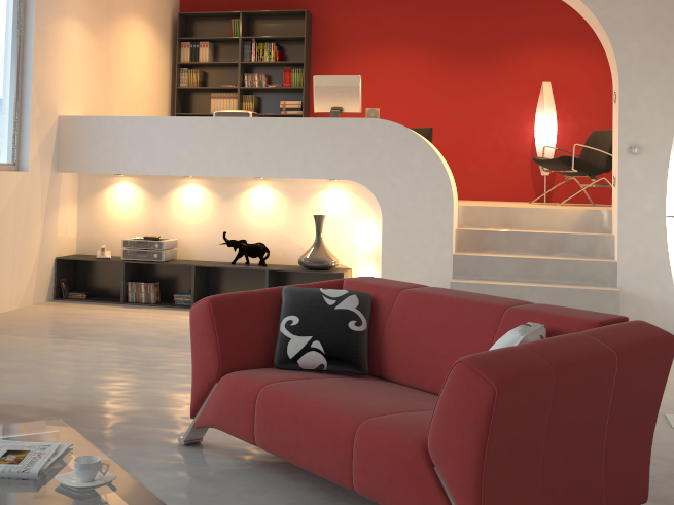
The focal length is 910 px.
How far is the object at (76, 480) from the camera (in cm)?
267.3
